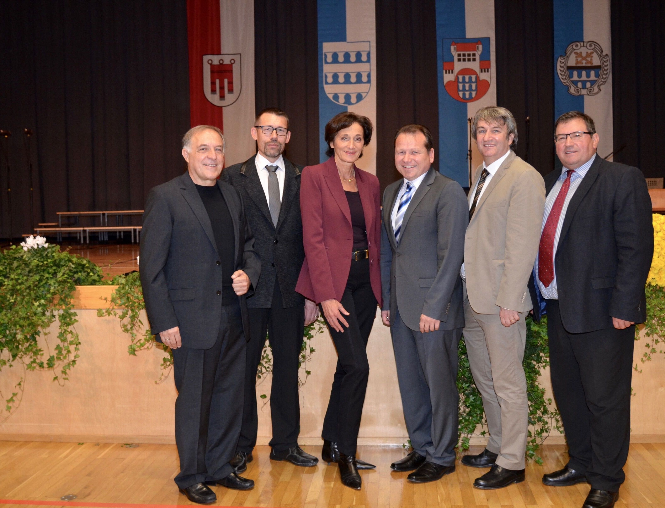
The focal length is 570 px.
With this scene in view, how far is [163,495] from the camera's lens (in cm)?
268

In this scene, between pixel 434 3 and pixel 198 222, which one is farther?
pixel 434 3

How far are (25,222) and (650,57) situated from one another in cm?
1225

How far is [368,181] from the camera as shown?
289 centimetres

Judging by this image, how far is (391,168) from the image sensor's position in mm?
10164

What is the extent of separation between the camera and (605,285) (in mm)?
2455

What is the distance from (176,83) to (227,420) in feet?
31.1

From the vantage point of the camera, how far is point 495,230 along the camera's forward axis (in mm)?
2553

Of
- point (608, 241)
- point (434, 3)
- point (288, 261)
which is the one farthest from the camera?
point (434, 3)

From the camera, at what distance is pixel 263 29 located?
1043 centimetres

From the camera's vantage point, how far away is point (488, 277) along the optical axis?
257 cm

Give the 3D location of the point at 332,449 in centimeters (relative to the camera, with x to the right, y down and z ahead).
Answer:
(0, 101, 294)

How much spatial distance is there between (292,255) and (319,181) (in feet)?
1.38

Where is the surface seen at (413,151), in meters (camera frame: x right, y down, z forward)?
(0.38, -0.49, 2.70)

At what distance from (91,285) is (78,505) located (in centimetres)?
130

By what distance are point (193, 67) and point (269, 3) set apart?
1821 mm

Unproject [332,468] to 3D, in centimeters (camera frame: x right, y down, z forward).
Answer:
(0, 110, 292)

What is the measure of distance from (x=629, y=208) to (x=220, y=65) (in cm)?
925

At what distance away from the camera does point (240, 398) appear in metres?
2.73

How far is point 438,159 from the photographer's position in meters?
9.98

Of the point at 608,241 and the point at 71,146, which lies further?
the point at 71,146

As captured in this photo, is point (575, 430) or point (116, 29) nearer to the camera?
point (575, 430)

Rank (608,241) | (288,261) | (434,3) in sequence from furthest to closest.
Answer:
(434,3), (288,261), (608,241)
